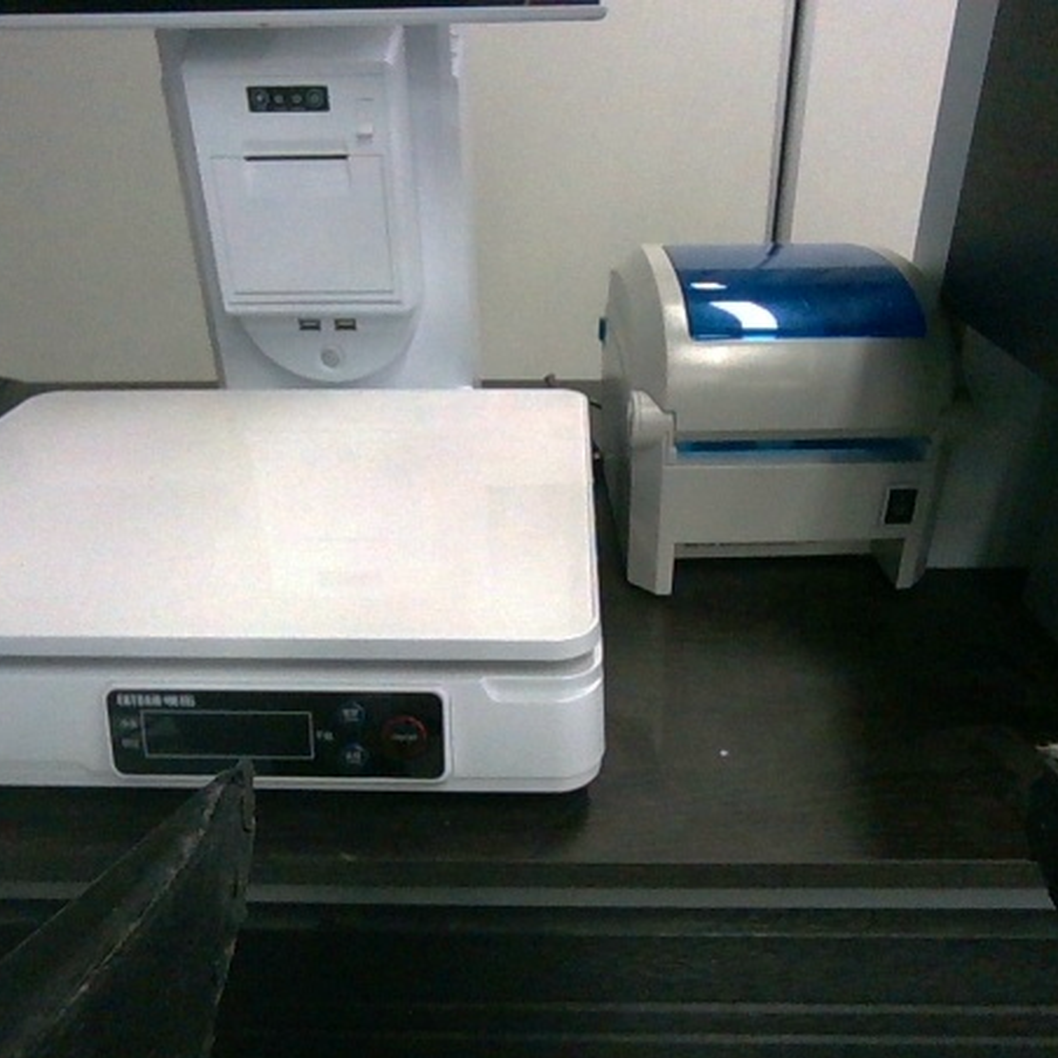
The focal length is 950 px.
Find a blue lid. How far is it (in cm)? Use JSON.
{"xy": [792, 303], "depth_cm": 49.2}
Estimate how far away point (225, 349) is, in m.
0.674
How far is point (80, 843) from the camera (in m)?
0.380
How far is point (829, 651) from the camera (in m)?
0.499
